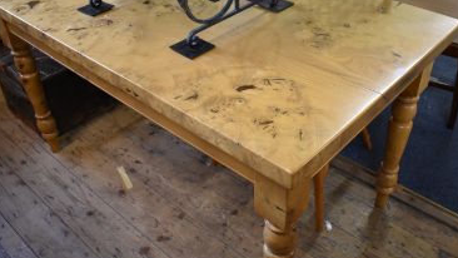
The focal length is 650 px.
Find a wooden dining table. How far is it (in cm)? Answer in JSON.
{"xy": [239, 79], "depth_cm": 158.4}
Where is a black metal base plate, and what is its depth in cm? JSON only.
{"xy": [192, 48], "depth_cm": 169.3}
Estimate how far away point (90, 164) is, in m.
2.497
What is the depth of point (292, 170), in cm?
135.5
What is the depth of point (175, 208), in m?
2.280
